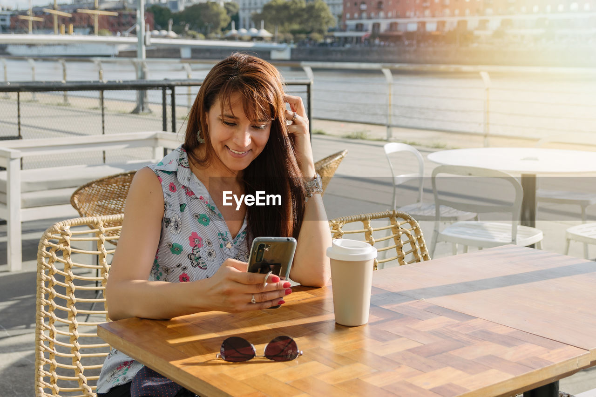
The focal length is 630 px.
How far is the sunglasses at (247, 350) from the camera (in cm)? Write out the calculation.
Edges: (217, 354), (302, 353)
Actual size ≈ 13.4 cm
Size in the image = √((302 − 217)² + (354 − 353)²) = 85 px
Depth = focal length × actual size / size in the image = 630 × 13.4 / 85 = 99.3 cm
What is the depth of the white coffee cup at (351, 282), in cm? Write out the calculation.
Edges: (353, 239), (342, 325)
Actual size ≈ 15.6 cm
Size in the image = √((353 − 342)² + (325 − 239)²) = 87 px
Depth = focal length × actual size / size in the image = 630 × 15.6 / 87 = 113.0 cm
